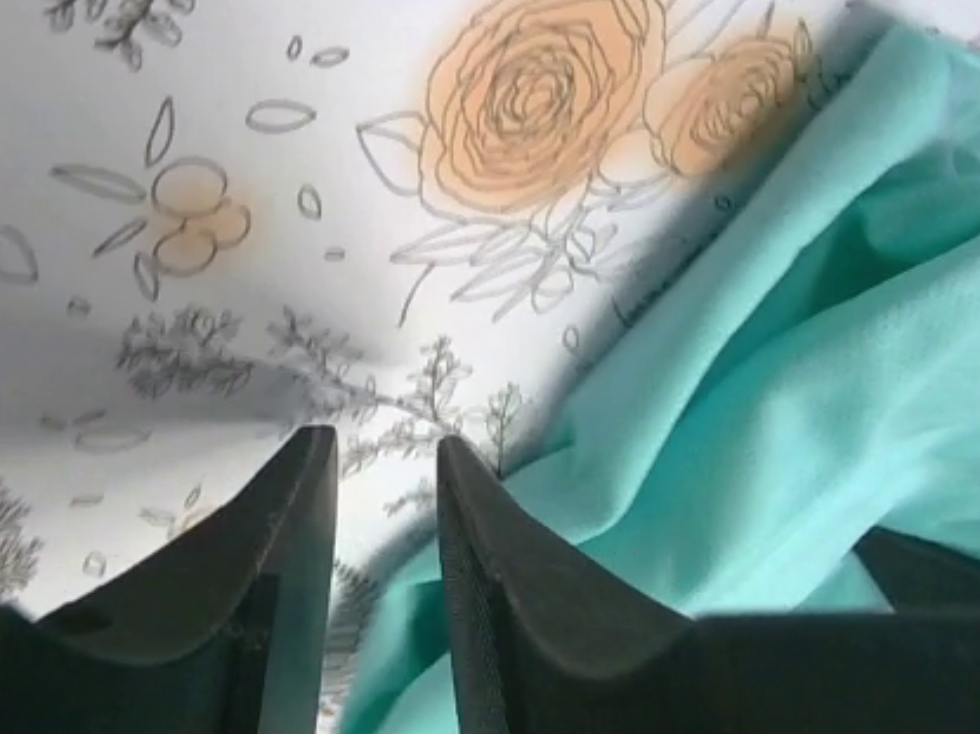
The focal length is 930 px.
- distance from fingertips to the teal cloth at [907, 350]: 10.2 centimetres
